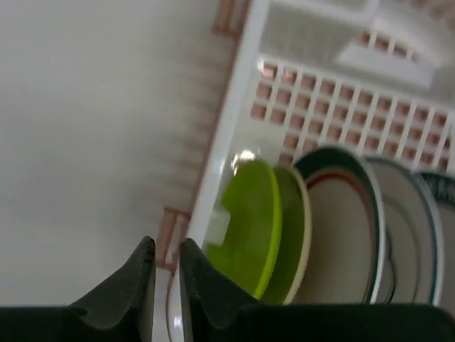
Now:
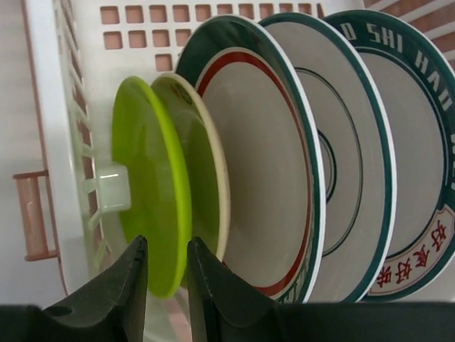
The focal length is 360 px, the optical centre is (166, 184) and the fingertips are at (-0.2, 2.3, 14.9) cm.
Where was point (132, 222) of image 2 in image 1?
[218, 257]
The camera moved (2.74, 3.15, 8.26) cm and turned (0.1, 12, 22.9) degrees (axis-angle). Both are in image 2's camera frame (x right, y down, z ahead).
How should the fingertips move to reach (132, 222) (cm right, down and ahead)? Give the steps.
Match in image 1: (218, 257)
Lens distortion: small
With the camera's turn undone = (218, 257) rotated by (-0.1, -12, -22.9) degrees = (168, 246)
Disparity in x = 168 - 132 = 36 px
Pixels from centre = 168 - 166 = 2 px
Depth = (focal length * move right - pixels from centre * move ahead) / disparity = (360 * 2.74 - 2 * 8.26) / 36 = (986.4 - 16.52) / 36 = 969.88 / 36 = 26.9 cm
Right of the camera = (x - centre x) * depth / focal length = (132 - 166) * 26.9 / 360 = -2.5 cm
Down from the camera = (y - centre y) * depth / focal length = (222 - 184) * 26.9 / 360 = 2.8 cm
Offset = (right, down, depth) - fingertips = (-2.5, 2.8, 26.9) - (-0.2, 2.3, 14.9) = (-2.3, 0.5, 12.0) cm
Between the fingers? no
